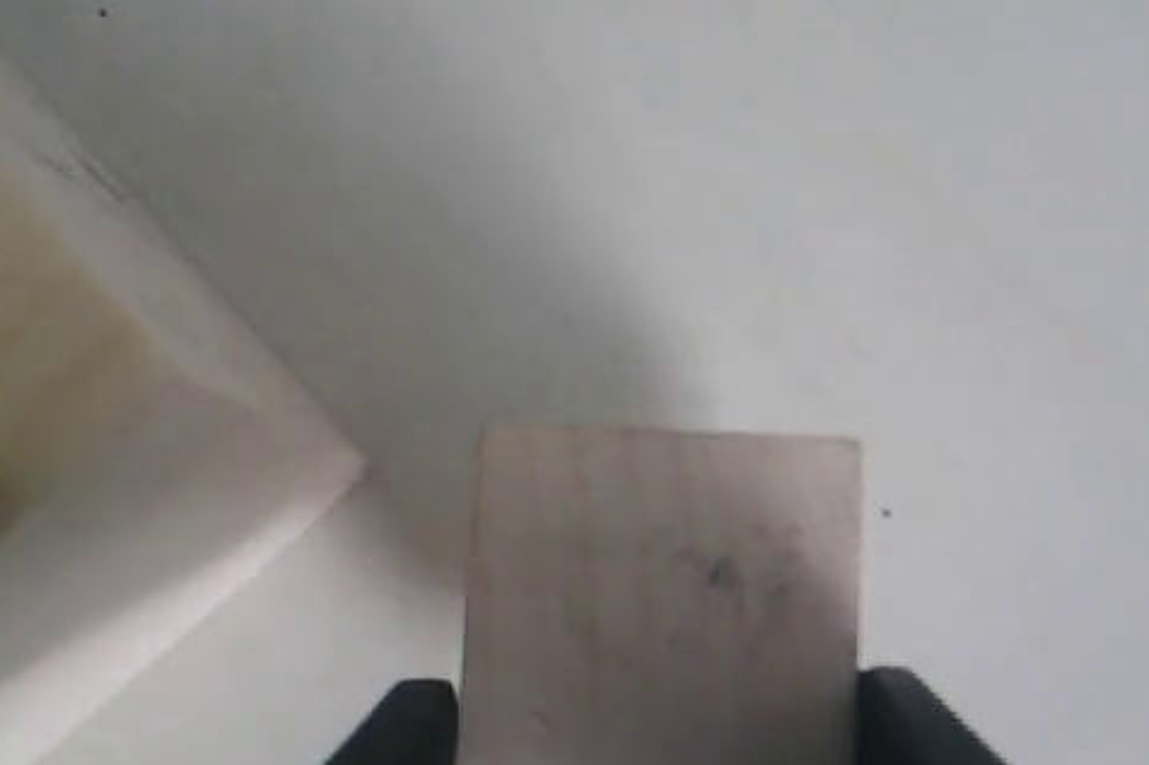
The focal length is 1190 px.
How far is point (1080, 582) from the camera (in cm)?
17.3
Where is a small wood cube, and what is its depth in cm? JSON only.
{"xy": [660, 614], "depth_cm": 11.0}
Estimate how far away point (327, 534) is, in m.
0.17
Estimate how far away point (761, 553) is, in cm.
11.1
